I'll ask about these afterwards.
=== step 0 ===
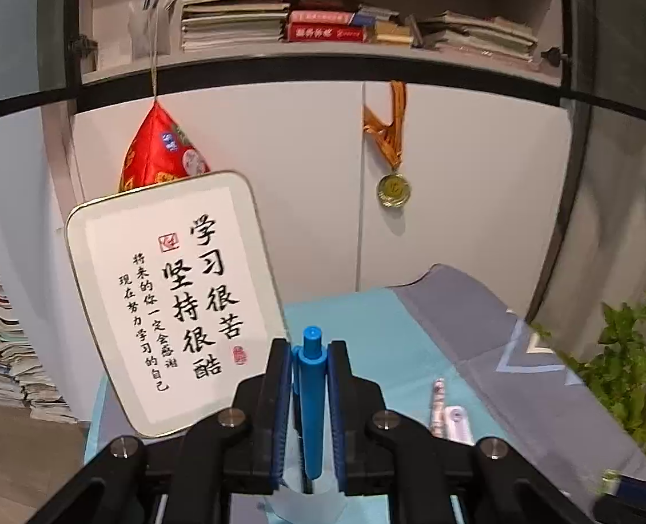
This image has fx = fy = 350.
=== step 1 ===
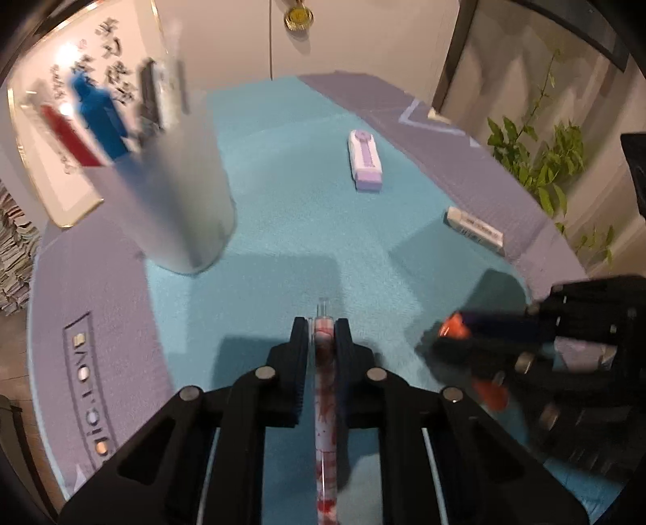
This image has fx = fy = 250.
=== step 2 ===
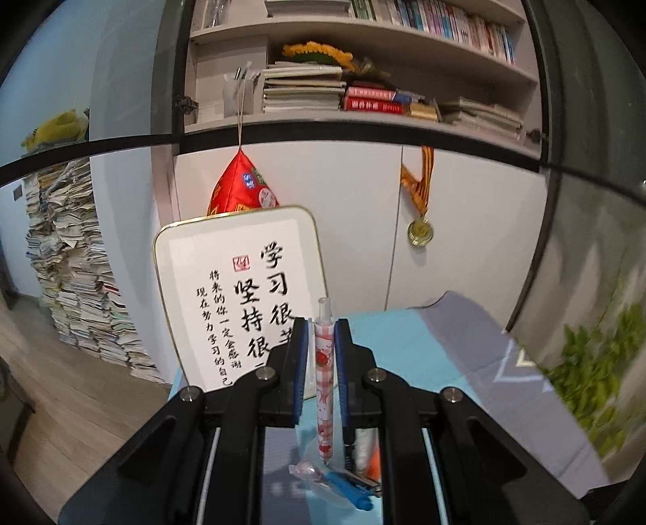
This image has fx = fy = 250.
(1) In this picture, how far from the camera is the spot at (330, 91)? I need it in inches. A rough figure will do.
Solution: approximately 18 inches
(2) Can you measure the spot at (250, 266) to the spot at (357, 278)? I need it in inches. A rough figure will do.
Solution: approximately 15 inches
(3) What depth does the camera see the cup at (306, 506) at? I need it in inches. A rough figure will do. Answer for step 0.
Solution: approximately 8 inches
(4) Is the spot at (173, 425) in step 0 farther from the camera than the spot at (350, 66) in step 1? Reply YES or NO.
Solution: NO
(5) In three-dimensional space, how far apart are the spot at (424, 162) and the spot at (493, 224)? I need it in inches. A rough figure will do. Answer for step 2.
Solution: approximately 11 inches
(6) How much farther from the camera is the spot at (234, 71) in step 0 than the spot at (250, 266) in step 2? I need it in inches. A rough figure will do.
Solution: 9 inches
